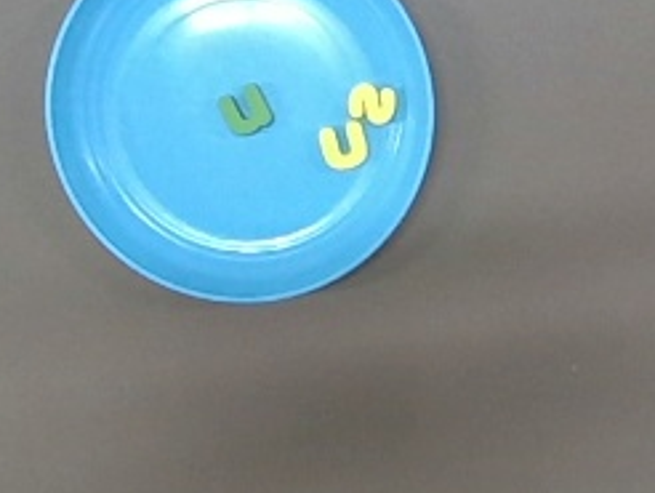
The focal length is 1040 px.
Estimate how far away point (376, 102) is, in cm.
53.7
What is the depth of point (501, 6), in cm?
54.2
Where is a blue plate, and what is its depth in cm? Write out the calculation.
Position in the image: (238, 81)
Opposite edges: (46, 107), (432, 107)
Apparent span = 432 - 46 = 386 px
True span ~ 19.7 cm
Depth = focal length * true span / apparent span = 1040 * 19.7 / 386 = 53.1 cm
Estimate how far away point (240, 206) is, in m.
0.549
